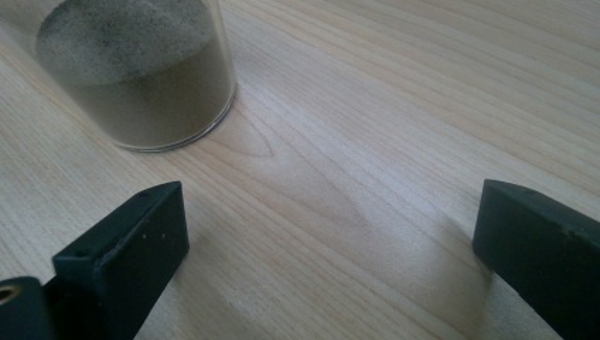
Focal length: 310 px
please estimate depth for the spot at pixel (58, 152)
Roughly 13.9 cm
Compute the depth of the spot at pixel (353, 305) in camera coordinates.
Roughly 10.7 cm
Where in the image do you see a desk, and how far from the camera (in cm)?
(367, 128), 14.2 cm
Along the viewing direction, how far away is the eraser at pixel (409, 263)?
This photo doesn't show any eraser.
